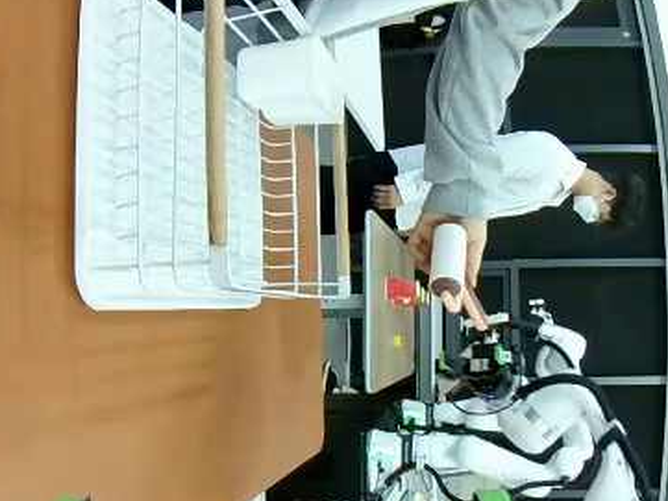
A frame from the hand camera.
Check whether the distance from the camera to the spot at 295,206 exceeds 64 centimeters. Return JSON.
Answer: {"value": true}
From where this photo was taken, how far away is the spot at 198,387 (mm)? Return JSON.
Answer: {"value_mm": 727}
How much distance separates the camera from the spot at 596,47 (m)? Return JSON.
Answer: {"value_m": 4.280}
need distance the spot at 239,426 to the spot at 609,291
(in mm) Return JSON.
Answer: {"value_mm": 3764}
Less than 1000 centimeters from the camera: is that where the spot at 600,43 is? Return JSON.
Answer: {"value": true}
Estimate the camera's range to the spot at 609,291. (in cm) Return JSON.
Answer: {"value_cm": 408.4}
